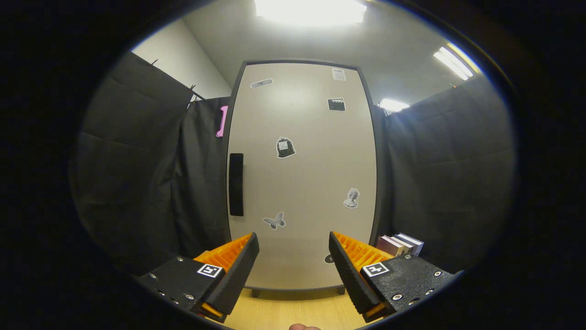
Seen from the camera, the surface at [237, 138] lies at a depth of 0.320 m.
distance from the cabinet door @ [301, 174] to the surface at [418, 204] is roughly 0.869 m
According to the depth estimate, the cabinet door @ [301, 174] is 0.321 m from the camera.
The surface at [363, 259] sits 0.085 m from the camera.
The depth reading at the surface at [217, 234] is 0.883 m.
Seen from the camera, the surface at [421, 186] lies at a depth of 0.701 m.
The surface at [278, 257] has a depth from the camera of 0.309 m.
